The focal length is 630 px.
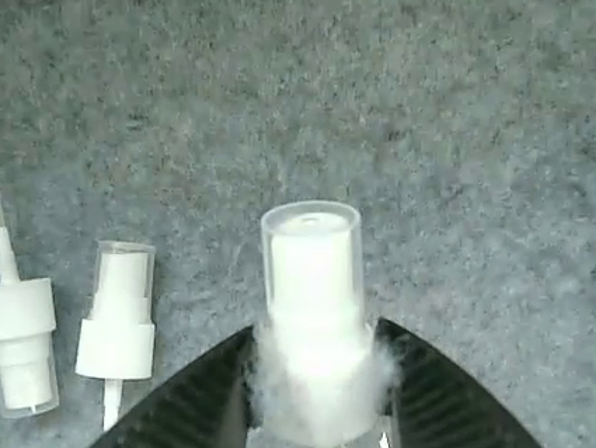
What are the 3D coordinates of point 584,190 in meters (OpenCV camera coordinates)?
(0.093, -0.011, 0.207)

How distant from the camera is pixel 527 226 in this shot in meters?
0.206

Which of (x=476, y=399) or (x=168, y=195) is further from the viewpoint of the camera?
(x=168, y=195)

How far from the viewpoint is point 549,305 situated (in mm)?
204

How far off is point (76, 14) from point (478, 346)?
0.172m

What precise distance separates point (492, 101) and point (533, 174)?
27 mm

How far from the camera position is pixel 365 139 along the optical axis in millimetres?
210

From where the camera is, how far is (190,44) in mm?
214

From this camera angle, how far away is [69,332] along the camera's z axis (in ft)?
0.686

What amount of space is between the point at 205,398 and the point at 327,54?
0.138 metres

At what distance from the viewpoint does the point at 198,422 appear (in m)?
0.101

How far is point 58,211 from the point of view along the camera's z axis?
0.212m

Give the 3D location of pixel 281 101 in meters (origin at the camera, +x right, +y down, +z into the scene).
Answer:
(-0.006, -0.040, 0.212)

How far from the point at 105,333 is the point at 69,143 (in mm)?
67

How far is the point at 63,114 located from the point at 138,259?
0.058 meters

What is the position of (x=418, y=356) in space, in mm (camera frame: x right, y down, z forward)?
(22, 24, 115)

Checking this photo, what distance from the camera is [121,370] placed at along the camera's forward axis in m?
0.188

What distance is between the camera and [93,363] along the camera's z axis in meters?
0.189

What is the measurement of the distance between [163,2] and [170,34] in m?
0.011
